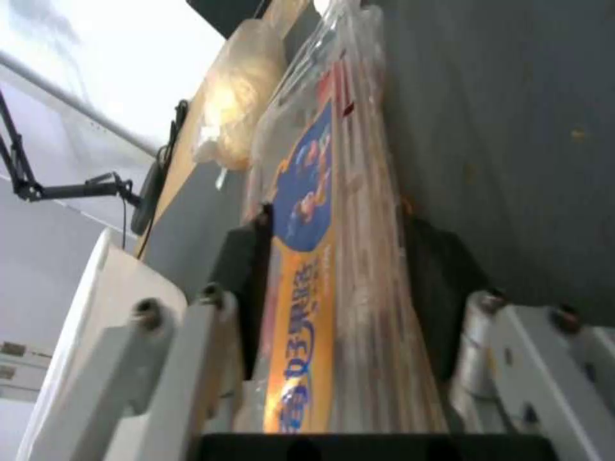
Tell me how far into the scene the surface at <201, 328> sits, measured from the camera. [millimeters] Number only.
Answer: 74
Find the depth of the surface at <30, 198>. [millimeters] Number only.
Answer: 762
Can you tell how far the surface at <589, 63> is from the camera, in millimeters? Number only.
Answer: 111
